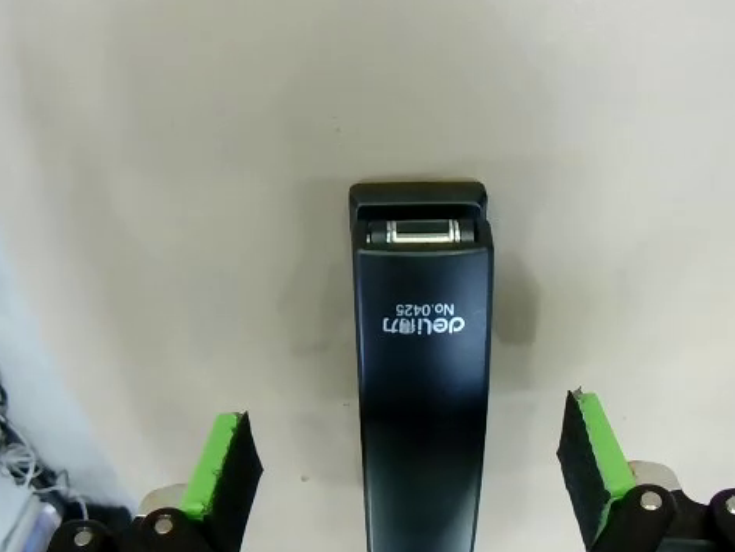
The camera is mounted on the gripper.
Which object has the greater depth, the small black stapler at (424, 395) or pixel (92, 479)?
The more distant is pixel (92, 479).

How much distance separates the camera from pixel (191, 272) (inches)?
Around 5.9 inches.

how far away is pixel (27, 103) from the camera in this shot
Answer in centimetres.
Depth: 12.4 centimetres.

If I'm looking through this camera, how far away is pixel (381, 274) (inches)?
4.3 inches from the camera.

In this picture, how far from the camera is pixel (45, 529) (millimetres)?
Roughly 1368 millimetres.

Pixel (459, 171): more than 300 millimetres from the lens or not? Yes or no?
No

